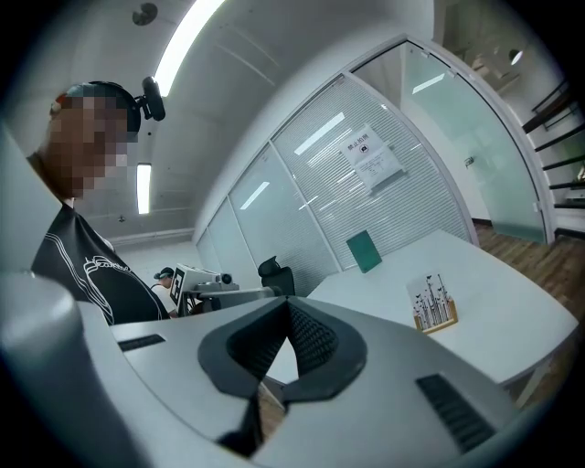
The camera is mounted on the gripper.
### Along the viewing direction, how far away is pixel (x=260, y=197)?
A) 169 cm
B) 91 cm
A)

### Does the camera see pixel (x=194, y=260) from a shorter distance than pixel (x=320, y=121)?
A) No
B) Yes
A)

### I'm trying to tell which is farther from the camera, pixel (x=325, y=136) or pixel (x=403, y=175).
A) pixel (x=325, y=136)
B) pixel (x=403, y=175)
A)

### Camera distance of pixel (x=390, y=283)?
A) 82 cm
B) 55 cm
B)

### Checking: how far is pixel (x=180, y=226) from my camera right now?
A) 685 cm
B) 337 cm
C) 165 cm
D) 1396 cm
B)

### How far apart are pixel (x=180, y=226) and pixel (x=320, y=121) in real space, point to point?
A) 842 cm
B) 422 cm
B)

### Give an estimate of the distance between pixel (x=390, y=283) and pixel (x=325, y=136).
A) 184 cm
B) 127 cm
B)

